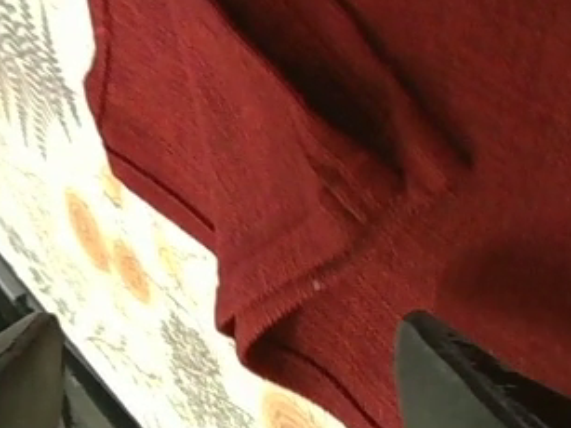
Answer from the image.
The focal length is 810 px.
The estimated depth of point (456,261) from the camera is 14.9 cm.
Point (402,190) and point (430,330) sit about 2.9 cm from each other.
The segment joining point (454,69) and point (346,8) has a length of 2.6 cm.
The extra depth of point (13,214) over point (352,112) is 30.1 cm.
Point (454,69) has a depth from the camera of 13.0 cm.
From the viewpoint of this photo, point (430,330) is 13.0 cm away.
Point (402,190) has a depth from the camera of 14.7 cm.
